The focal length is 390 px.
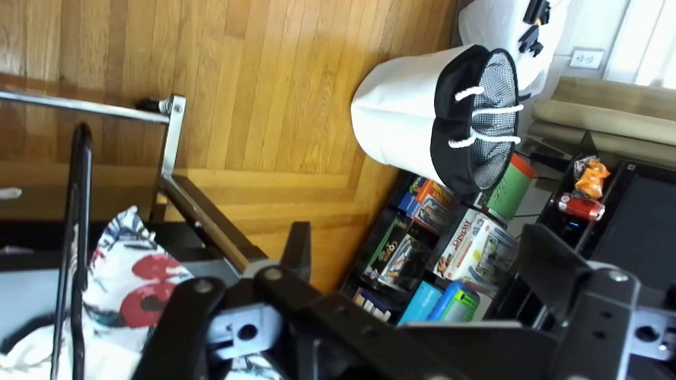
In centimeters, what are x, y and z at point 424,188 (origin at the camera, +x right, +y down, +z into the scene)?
(30.1, -1.0, 139.0)

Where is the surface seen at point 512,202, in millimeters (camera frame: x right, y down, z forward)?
(606, 41, 1371)

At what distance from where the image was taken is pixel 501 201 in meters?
1.343

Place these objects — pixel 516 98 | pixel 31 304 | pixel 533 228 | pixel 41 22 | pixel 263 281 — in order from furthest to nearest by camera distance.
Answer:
pixel 516 98 → pixel 41 22 → pixel 31 304 → pixel 533 228 → pixel 263 281

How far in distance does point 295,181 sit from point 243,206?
17.7 cm

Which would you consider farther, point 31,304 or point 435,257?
point 435,257

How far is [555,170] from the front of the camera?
1.378 metres

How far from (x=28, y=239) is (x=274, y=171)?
639mm

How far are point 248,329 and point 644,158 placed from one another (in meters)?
1.534

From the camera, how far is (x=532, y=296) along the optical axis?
126.1 cm

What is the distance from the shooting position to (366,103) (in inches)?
46.07

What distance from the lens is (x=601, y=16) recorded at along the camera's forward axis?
152.9 centimetres

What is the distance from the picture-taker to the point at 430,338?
0.295 feet

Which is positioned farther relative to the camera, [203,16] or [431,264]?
[431,264]

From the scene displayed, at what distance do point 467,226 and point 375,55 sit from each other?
25.14 inches

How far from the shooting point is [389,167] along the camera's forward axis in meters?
1.432

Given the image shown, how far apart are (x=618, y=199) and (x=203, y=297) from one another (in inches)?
56.75

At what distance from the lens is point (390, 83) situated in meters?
1.111

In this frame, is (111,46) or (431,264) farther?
(431,264)

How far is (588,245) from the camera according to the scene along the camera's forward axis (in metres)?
1.222

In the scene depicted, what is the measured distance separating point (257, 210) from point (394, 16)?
0.743m

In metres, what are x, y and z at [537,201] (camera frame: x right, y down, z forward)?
(0.697, 0.035, 1.372)

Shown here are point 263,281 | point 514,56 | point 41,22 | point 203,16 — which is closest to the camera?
point 263,281
